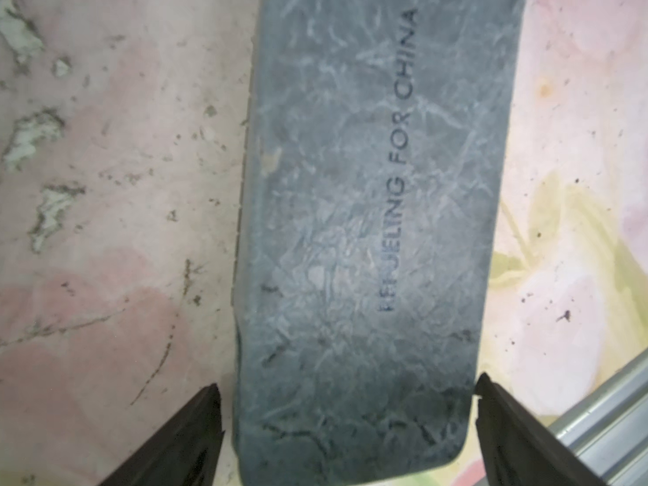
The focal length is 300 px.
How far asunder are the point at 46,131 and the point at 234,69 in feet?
0.170

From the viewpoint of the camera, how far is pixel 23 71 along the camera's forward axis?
83 millimetres

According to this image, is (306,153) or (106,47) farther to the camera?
(106,47)

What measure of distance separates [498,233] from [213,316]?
0.359 feet

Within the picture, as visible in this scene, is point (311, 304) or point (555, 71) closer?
point (311, 304)

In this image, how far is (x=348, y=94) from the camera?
64 mm

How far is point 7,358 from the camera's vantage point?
3.70 inches

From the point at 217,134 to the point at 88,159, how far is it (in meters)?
0.035

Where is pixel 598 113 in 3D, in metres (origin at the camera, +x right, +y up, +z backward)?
(0.114, 0.051, -0.112)

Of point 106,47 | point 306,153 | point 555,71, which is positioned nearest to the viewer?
point 306,153

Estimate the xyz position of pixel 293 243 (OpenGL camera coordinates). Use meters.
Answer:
(-0.006, 0.000, -0.066)

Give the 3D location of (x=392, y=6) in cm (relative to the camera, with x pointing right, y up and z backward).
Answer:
(1.5, 4.8, -6.3)

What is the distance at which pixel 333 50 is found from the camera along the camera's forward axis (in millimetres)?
62

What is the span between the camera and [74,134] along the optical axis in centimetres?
8.7

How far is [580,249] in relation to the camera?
4.75 inches

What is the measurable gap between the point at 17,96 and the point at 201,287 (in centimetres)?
6.6

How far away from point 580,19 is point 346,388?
0.151 m

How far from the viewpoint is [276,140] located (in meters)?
0.063

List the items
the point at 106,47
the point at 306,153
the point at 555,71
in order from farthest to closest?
the point at 555,71 → the point at 106,47 → the point at 306,153

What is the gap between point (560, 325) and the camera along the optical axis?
12.5 centimetres

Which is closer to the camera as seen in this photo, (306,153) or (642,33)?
(306,153)

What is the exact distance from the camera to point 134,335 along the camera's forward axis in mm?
98
